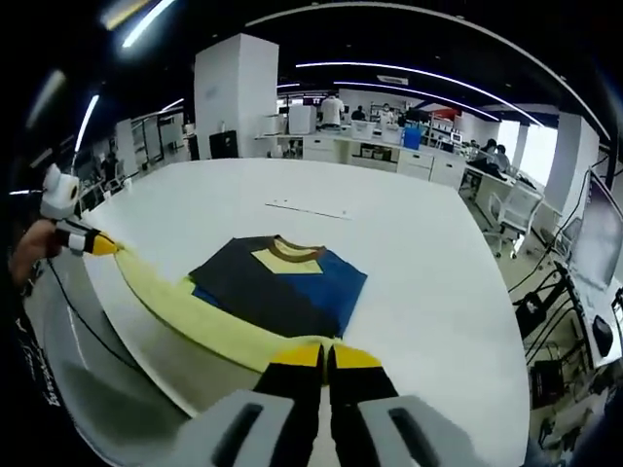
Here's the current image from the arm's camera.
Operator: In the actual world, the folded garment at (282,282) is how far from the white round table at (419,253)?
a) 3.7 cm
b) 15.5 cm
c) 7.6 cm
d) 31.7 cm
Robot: d
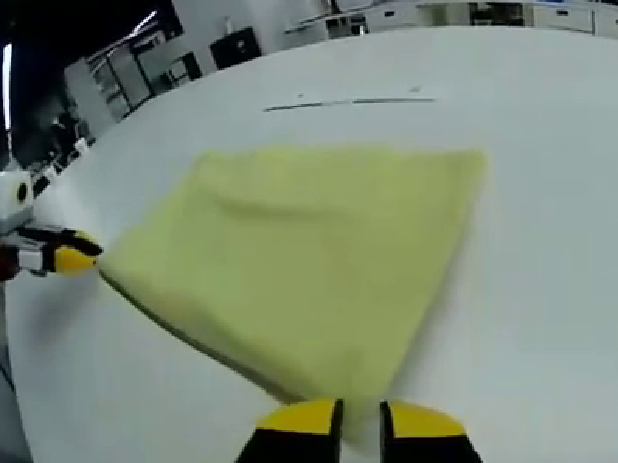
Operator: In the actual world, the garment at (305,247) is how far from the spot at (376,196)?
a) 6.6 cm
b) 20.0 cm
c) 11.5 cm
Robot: a
